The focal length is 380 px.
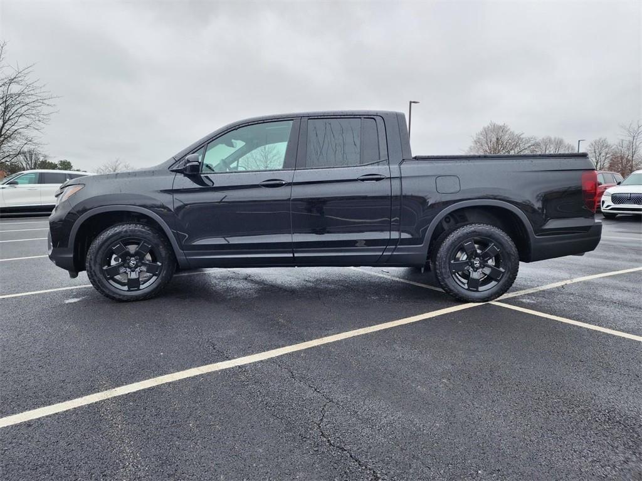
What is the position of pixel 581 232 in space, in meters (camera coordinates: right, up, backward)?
(2.68, 0.08, -3.94)

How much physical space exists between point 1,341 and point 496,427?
354 cm

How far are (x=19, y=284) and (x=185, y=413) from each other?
13.4 feet

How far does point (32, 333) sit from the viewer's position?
3.17 meters

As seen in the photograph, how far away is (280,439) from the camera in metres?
1.83

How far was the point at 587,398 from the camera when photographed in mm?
2191

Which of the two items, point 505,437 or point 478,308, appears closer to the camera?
point 505,437

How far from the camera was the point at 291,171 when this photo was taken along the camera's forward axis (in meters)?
3.94

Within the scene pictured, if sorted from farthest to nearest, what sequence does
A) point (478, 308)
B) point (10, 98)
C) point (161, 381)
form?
point (10, 98) > point (478, 308) > point (161, 381)

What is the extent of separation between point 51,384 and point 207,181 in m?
2.23

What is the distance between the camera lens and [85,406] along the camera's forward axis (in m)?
2.12

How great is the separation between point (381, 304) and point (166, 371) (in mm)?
2205

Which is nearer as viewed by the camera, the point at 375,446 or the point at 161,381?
the point at 375,446

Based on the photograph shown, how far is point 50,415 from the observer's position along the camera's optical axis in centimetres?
203

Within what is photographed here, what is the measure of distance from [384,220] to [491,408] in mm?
2161

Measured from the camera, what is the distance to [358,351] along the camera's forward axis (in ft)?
9.23

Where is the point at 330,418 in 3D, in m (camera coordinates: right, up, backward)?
(0.05, -0.93, -2.00)

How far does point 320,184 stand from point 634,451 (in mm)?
2989

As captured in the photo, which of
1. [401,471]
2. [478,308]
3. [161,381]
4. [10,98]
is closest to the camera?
[401,471]

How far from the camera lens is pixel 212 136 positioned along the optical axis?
4.02 m

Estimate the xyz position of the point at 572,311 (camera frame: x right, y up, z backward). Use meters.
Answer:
(2.45, -0.69, -3.73)

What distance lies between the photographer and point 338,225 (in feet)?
12.9

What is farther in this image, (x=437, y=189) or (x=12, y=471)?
(x=437, y=189)
